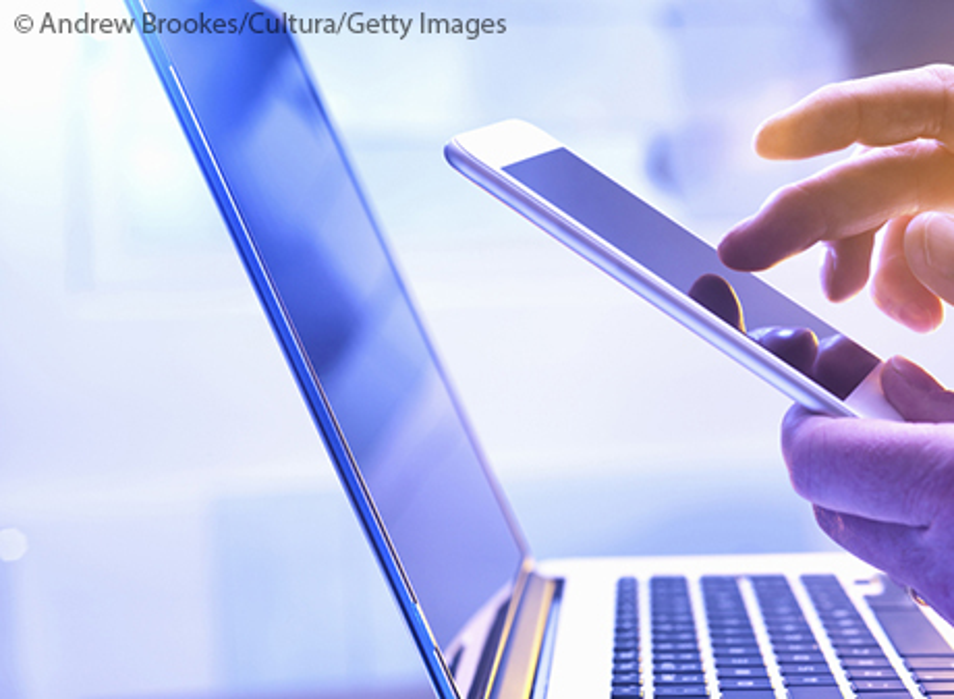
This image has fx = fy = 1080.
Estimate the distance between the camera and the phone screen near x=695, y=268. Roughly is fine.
Roughly 266 mm.
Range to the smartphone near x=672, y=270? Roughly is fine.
It's about 257 mm away.
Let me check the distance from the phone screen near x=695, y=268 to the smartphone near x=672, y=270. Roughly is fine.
~12 mm
